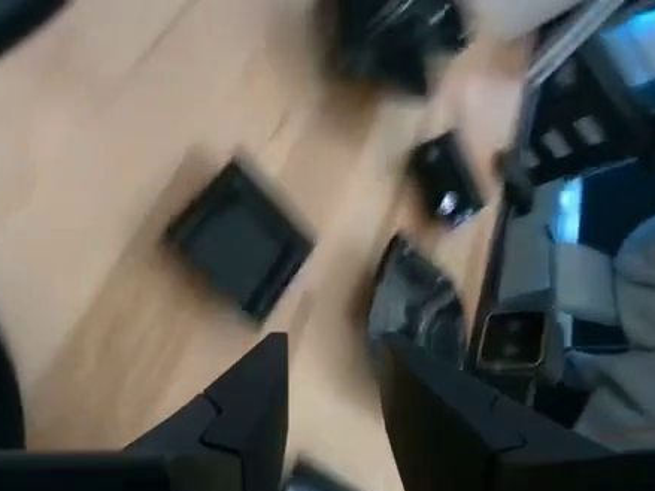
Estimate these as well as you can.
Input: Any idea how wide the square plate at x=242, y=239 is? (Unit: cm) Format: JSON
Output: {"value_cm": 6.1}
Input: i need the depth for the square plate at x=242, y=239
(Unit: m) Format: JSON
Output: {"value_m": 0.231}
